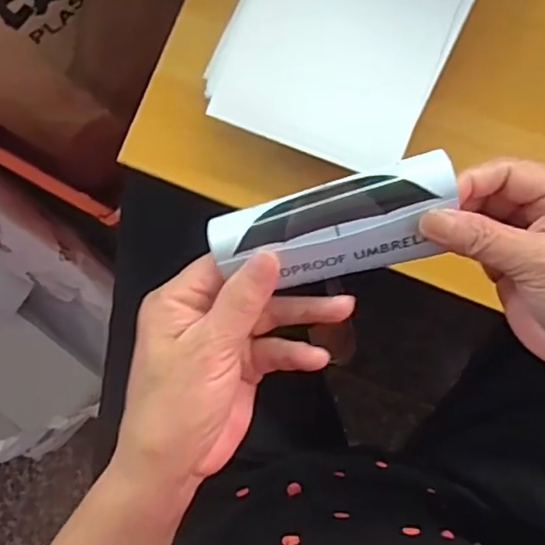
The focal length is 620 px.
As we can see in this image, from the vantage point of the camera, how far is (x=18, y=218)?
2.568 ft

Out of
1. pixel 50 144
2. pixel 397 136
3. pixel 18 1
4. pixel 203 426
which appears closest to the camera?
pixel 203 426

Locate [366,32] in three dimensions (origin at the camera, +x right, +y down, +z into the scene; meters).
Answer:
(0.059, -0.150, 0.381)

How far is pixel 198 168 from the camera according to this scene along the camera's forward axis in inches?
15.55

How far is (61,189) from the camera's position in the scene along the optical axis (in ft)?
2.263

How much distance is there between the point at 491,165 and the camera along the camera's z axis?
0.285m

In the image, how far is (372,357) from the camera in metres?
0.967

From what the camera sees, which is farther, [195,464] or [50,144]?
[50,144]

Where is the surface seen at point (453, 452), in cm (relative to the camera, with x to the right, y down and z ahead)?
(13.9, 13.6, 47.1)

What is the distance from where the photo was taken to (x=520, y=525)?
0.444 m

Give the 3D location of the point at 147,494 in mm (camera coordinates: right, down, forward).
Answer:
(-57, 102, 290)

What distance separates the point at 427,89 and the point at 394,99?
21 mm

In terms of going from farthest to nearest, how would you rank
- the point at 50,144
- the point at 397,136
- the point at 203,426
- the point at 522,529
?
1. the point at 50,144
2. the point at 522,529
3. the point at 397,136
4. the point at 203,426

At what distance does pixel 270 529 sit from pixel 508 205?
0.711ft

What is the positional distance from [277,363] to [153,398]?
63mm

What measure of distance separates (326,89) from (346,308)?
0.492 feet

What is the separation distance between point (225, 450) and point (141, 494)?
4.7 centimetres

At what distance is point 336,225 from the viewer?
0.293 m

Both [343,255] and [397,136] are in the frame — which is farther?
[397,136]

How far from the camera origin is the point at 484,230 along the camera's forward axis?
0.918 ft

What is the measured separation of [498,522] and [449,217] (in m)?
0.278

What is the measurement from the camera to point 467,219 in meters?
0.282
